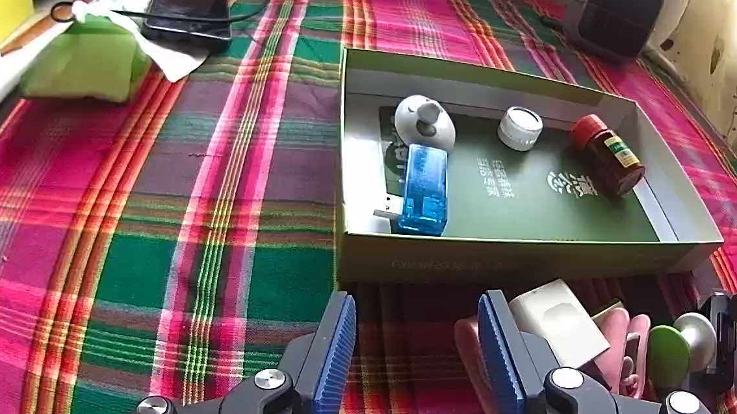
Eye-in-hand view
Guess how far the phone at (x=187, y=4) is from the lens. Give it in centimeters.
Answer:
That's 27.3 cm.
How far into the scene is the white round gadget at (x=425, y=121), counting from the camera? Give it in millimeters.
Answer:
Close to 226 mm.
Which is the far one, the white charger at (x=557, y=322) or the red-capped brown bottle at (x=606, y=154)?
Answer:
The red-capped brown bottle is the farther one.
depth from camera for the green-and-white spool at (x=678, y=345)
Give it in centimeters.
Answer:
Roughly 15.2 cm.
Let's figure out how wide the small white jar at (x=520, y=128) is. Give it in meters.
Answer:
I'd estimate 0.028 m.
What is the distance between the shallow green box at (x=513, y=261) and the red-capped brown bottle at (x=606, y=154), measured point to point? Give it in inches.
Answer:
Estimated: 5.0 in.
